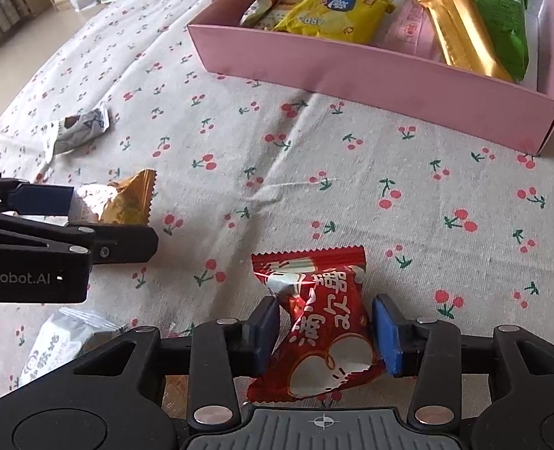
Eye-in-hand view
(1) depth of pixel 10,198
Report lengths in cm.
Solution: 18.2cm
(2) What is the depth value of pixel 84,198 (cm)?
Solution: 20.0cm
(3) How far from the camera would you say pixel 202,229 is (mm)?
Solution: 197mm
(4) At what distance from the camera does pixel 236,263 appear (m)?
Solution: 0.184m
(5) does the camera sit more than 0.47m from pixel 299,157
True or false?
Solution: false
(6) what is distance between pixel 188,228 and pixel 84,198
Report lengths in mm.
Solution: 67mm
